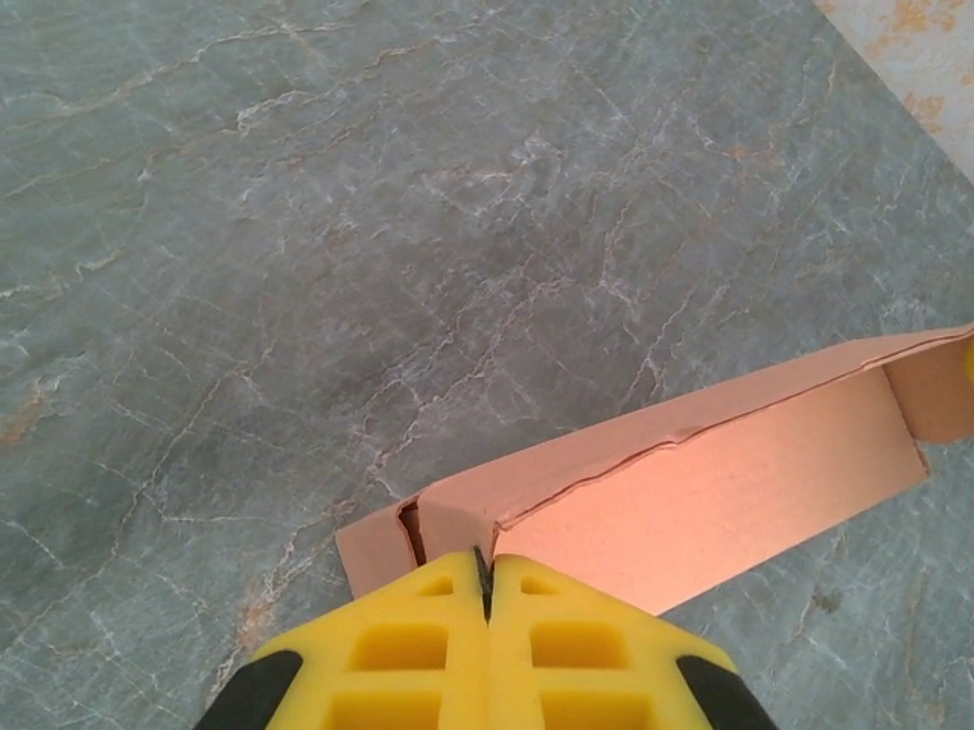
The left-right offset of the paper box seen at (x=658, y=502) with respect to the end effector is 39 millimetres right.
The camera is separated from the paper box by 136 millimetres.
